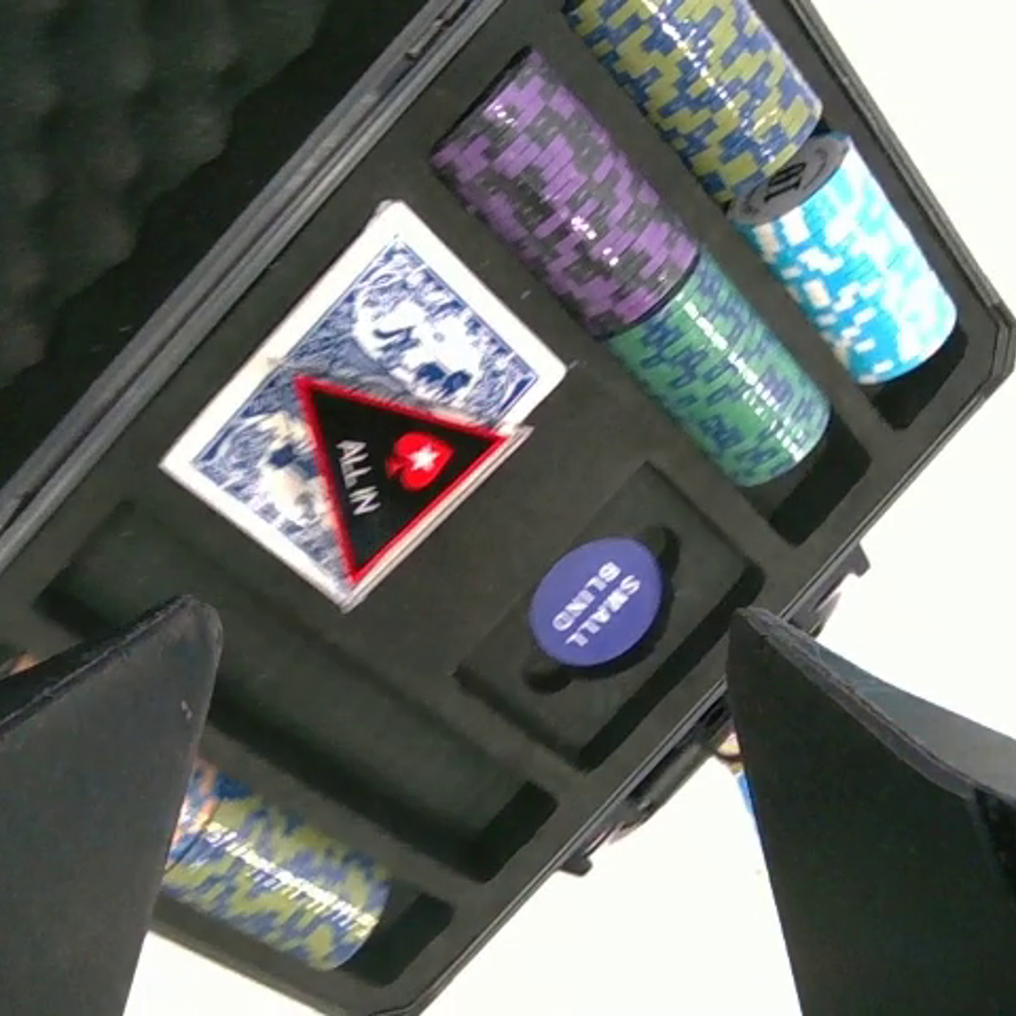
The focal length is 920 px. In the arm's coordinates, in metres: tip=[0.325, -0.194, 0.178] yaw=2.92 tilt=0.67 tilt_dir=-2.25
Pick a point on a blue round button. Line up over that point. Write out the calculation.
Blue round button: pixel (593, 612)
Going straight down, the gripper lands at: (359, 478)
Error right in the picture: about 0.083 m
Error up in the picture: about -0.061 m
Picture right, in the arm's axes = (cos(yaw), sin(yaw)) = (cos(2.92), sin(2.92)) = (-0.976, 0.220)
Picture up, in the arm's axes = (-sin(yaw), cos(yaw)) = (-0.220, -0.976)
Move = error right * picture right + error up * picture up = 0.083 * (-0.976, 0.220) + (-0.061) * (-0.220, -0.976) = (-0.068, 0.078) m
Target = tip + move = (0.325, -0.194) + (-0.068, 0.078) = (0.257, -0.116) m
Distance to move = sqrt((-0.068)^2 + 0.078^2) = 0.103 m
Lined up before moving (within 0.02 m)? 0.103 >= 0.02, so no
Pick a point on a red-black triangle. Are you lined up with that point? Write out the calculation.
Red-black triangle: pixel (401, 456)
Going straight down, the gripper lands at: (359, 478)
Error right in the picture: about 0.011 m
Error up in the picture: about 0.005 m
Picture right, in the arm's axes = (cos(yaw), sin(yaw)) = (cos(2.92), sin(2.92)) = (-0.976, 0.220)
Picture up, in the arm's axes = (-sin(yaw), cos(yaw)) = (-0.220, -0.976)
Move = error right * picture right + error up * picture up = 0.011 * (-0.976, 0.220) + 0.005 * (-0.220, -0.976) = (-0.012, -0.002) m
Target = tip + move = (0.325, -0.194) + (-0.012, -0.002) = (0.313, -0.196) m
Distance to move = sqrt((-0.012)^2 + (-0.002)^2) = 0.012 m
Lined up (within 0.02 m)? 0.012 < 0.02, so yes
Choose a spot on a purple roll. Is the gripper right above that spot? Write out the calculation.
Purple roll: pixel (532, 164)
Going straight down, the gripper lands at: (359, 478)
Error right in the picture: about 0.044 m
Error up in the picture: about 0.078 m
Picture right, in the arm's axes = (cos(yaw), sin(yaw)) = (cos(2.92), sin(2.92)) = (-0.976, 0.220)
Picture up, in the arm's axes = (-sin(yaw), cos(yaw)) = (-0.220, -0.976)
Move = error right * picture right + error up * picture up = 0.044 * (-0.976, 0.220) + 0.078 * (-0.220, -0.976) = (-0.060, -0.066) m
Target = tip + move = (0.325, -0.194) + (-0.060, -0.066) = (0.265, -0.260) m
Distance to move = sqrt((-0.060)^2 + (-0.066)^2) = 0.089 m
Lined up (within 0.02 m)? 0.089 >= 0.02, so no
